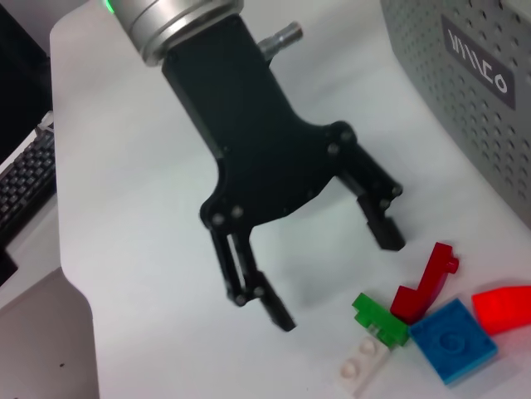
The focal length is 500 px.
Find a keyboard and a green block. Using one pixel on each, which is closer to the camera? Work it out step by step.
Keyboard: at (25, 178), depth ≈ 81.3 cm
Green block: at (377, 316), depth ≈ 27.5 cm
Compare the depths: 27.5 < 81.3
Answer: green block
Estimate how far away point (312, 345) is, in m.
0.293
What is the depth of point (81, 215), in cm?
43.3
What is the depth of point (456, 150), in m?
0.326
